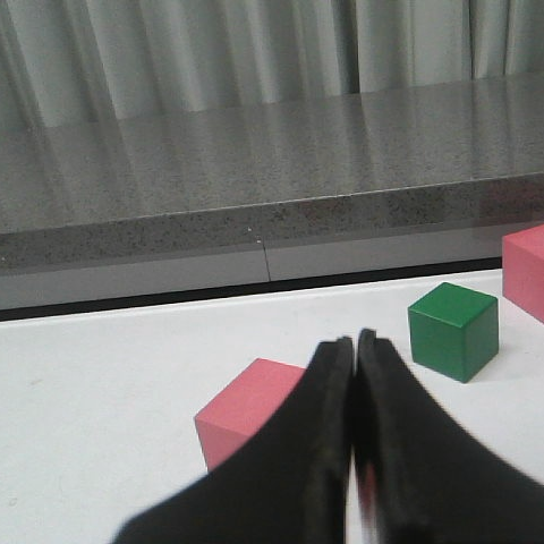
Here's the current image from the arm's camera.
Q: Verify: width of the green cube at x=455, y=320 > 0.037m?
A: yes
